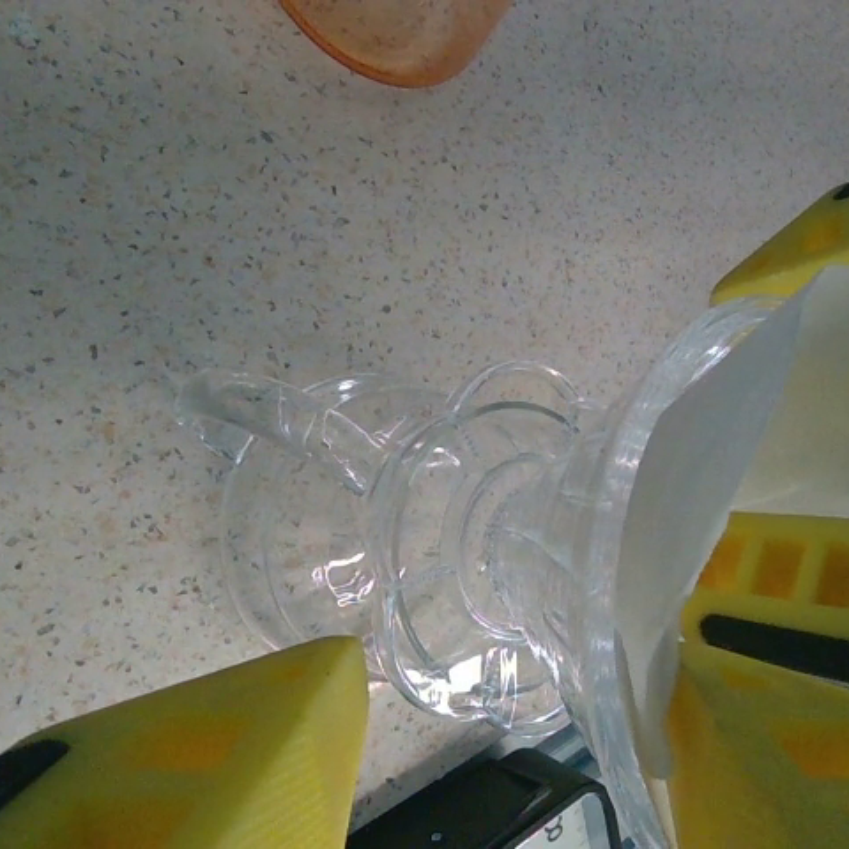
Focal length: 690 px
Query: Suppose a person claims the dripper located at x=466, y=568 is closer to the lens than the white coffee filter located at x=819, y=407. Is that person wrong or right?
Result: wrong
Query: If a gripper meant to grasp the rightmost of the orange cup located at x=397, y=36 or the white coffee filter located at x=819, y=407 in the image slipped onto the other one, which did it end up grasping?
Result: the orange cup
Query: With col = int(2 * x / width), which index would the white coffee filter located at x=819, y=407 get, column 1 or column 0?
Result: column 1
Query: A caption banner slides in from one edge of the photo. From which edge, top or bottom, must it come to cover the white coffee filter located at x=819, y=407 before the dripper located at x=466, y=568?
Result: top
